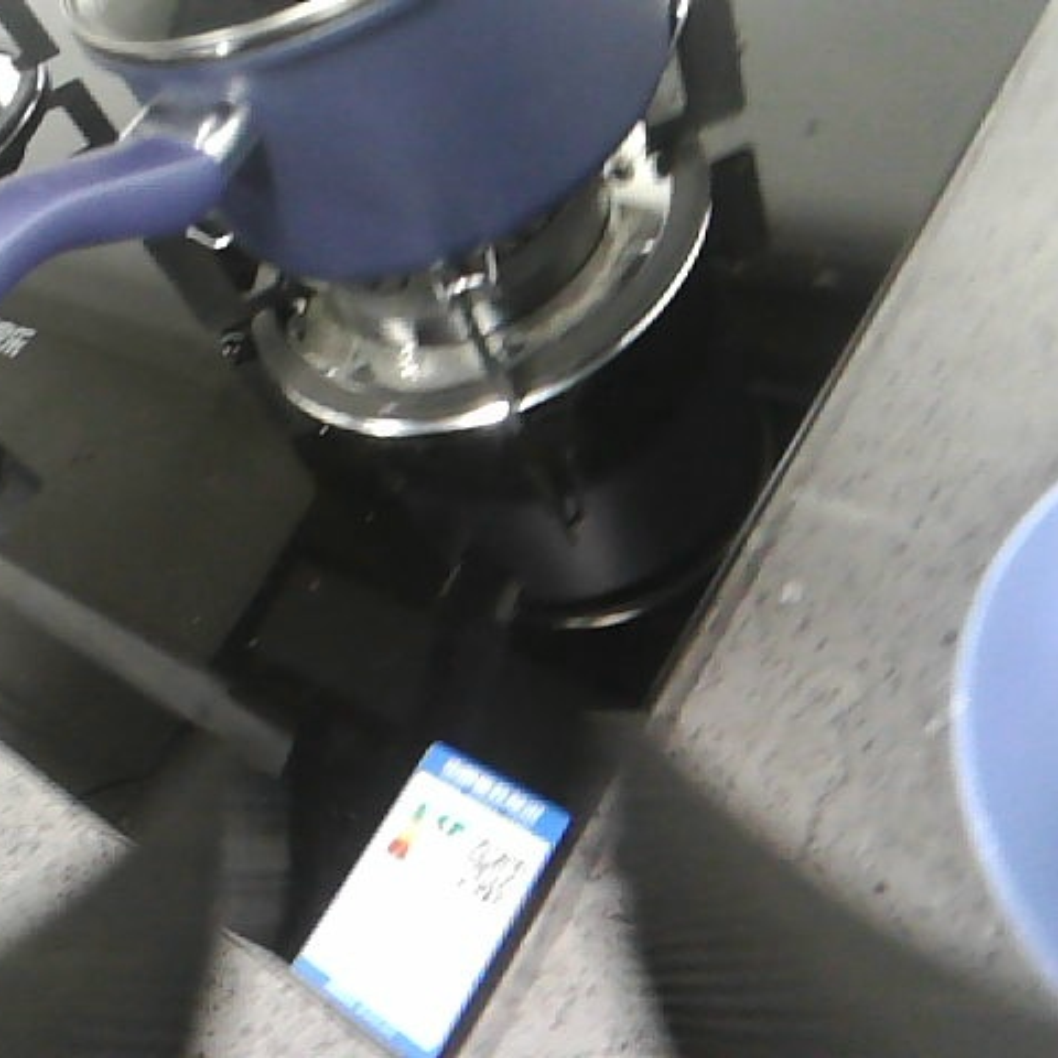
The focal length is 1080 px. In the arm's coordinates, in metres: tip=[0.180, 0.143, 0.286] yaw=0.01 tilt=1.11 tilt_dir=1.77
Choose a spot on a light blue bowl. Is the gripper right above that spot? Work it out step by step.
Light blue bowl: pixel (1045, 651)
Where the gripper would land: below the picture
Gap right in the picture ≈ 0.088 m
Gap up in the picture ≈ 0.062 m
Picture right, in the arm's axes = (cos(yaw), sin(yaw)) = (cos(0.01), sin(0.01)) = (1.000, 0.010)
Picture up, in the arm's axes = (-sin(yaw), cos(yaw)) = (-0.010, 1.000)
Move = gap right × picture right + gap up × picture up = 0.088 × (1.000, 0.010) + 0.062 × (-0.010, 1.000) = (0.087, 0.063) m
New position = tip + move = (0.180, 0.143) + (0.087, 0.063) = (0.267, 0.206) m
Length of the move = √(0.087² + 0.063²) = 0.107 m
Lined up (within 0.02 m)? 0.107 ≥ 0.02, so no
